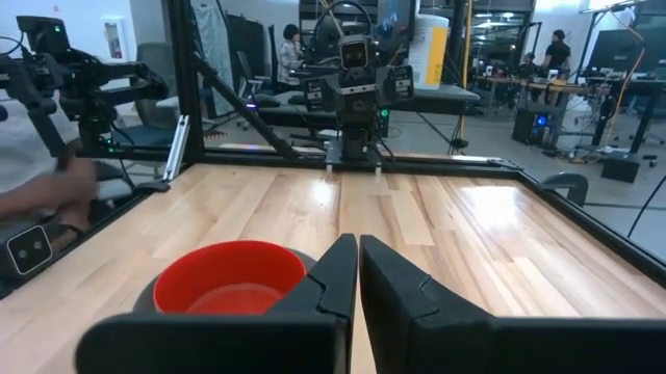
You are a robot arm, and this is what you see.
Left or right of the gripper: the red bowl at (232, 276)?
left
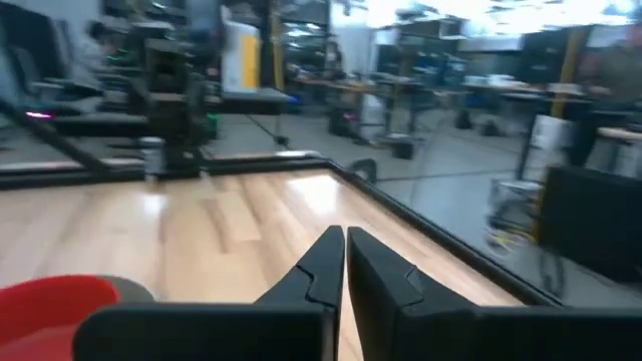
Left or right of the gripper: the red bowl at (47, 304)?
left
